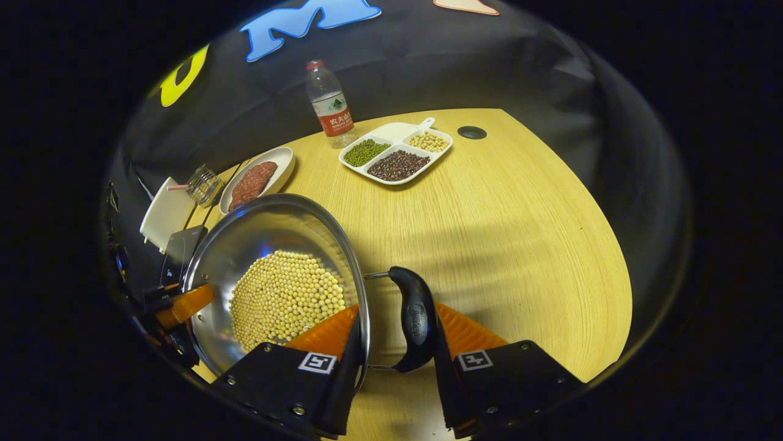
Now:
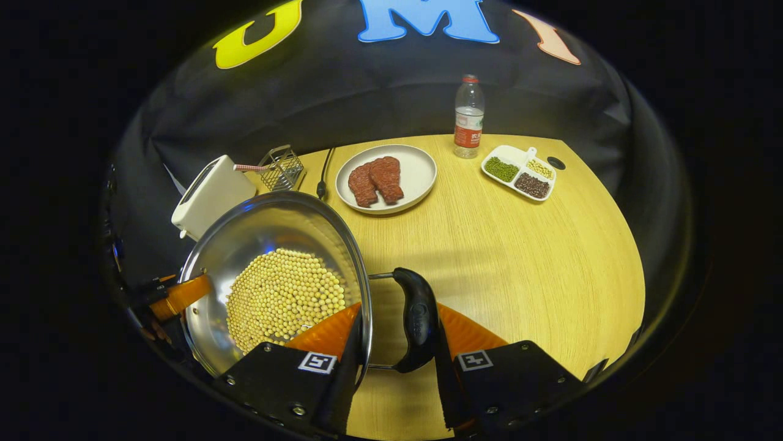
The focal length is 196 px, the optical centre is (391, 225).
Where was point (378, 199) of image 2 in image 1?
hidden
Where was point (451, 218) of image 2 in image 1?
hidden
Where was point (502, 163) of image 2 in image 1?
[375, 144]
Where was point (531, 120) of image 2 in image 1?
[445, 88]
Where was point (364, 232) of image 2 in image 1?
hidden
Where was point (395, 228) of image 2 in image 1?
hidden
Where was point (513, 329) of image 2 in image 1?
hidden
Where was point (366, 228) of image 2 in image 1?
hidden
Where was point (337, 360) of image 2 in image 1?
on the gripper
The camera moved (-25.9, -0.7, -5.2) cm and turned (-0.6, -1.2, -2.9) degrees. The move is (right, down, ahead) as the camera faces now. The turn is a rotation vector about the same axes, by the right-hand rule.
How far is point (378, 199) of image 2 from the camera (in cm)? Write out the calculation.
Same point in image 1: hidden, so can't triangulate
Depth by eye ~ 37.1 cm
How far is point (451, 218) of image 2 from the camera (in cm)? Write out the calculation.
Same point in image 1: hidden, so can't triangulate
Depth by eye ~ 32.3 cm
